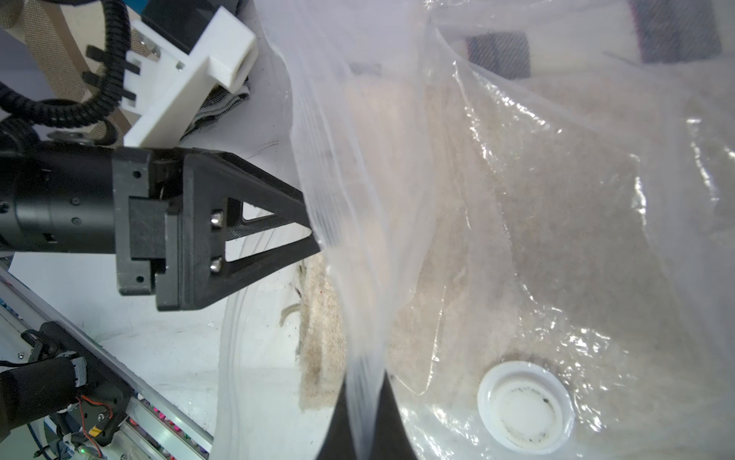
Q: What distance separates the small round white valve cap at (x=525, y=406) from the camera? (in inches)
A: It's 7.0 in away.
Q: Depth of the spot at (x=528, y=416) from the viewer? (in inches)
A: Somewhere near 7.0 in.
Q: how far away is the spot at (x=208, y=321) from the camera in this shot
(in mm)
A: About 306 mm from the camera.
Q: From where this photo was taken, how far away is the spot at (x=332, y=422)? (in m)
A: That's 0.066 m.
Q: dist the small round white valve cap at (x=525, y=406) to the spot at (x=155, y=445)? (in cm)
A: My estimate is 40.8 cm.
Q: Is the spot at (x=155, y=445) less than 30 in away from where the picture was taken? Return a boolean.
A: true
